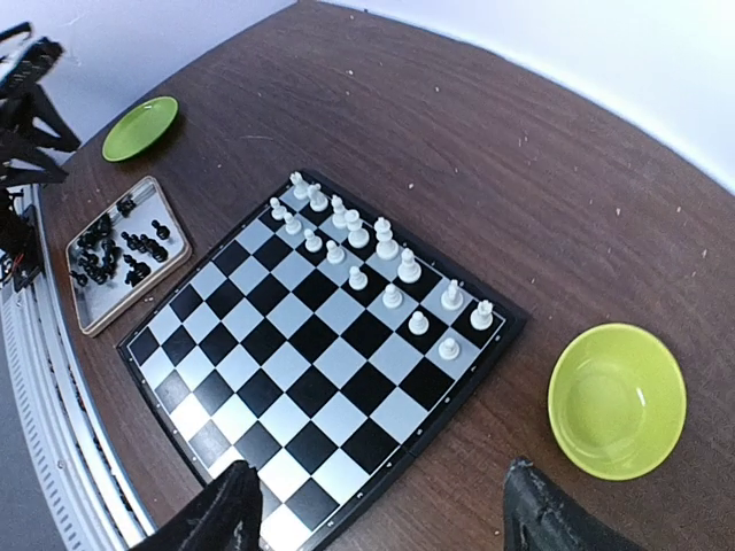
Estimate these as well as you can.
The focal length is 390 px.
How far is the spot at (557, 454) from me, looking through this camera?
258 millimeters
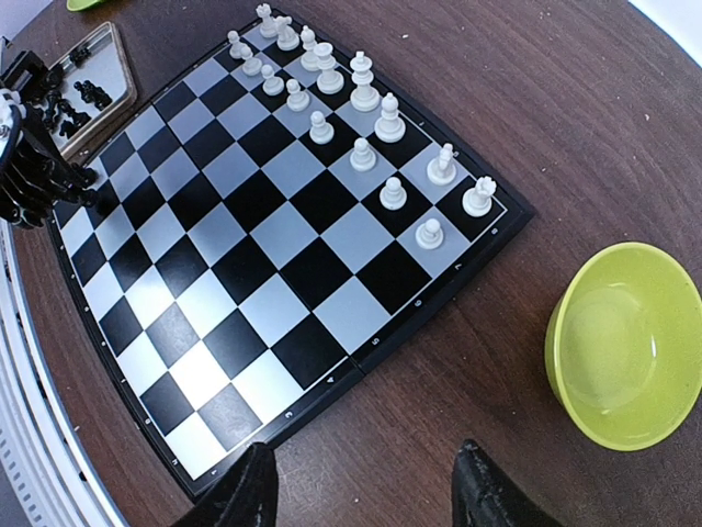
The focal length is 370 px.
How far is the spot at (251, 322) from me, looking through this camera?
210 millimeters
